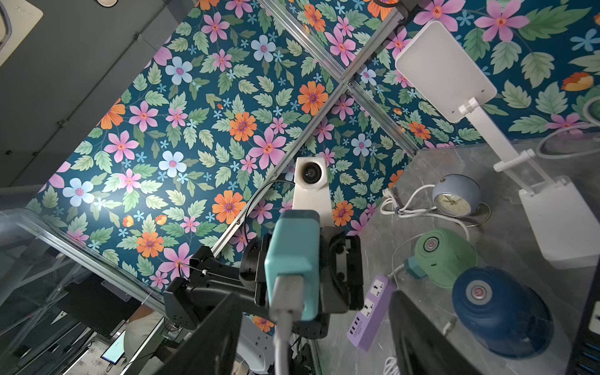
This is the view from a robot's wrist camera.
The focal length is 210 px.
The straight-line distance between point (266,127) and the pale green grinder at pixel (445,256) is 67.8 cm.
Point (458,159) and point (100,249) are 116.6 cm apart.
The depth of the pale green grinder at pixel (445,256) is 33.6 cm.
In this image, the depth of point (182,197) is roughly 74.6 cm.
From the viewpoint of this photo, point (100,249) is 69.2 cm away.
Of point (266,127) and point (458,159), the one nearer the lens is point (458,159).
